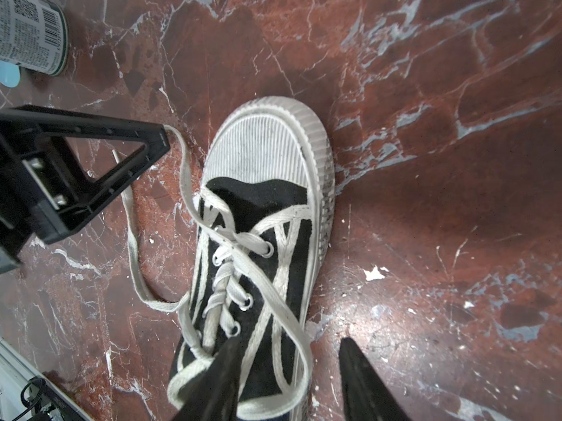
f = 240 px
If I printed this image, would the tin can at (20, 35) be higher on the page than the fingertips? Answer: yes
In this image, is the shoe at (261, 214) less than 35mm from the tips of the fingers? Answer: no
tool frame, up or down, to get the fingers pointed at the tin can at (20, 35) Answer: up
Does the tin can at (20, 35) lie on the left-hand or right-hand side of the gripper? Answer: left
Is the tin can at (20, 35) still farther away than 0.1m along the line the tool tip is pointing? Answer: yes
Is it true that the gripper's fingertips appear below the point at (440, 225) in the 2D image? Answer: yes
